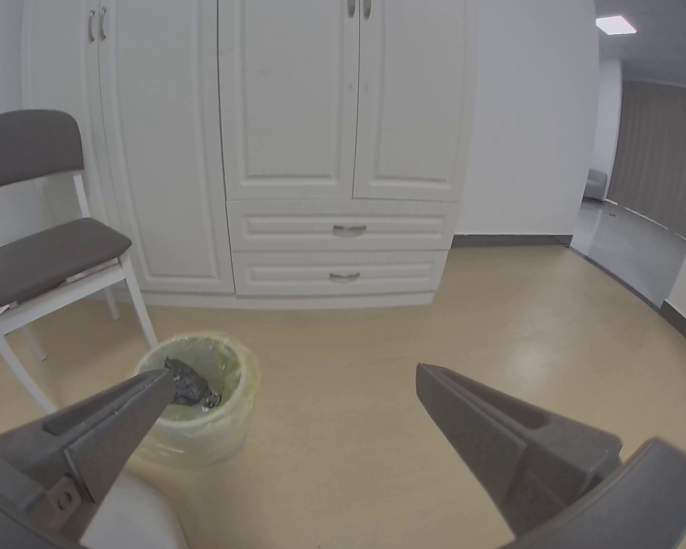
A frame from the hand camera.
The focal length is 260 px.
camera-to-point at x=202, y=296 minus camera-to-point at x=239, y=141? 26.1 centimetres
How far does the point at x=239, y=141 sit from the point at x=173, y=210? 32.1 centimetres
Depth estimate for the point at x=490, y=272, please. 142.8 centimetres
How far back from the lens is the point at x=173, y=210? 70.6 centimetres
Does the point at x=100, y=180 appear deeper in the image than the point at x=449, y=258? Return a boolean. false
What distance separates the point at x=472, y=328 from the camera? 101.7 centimetres
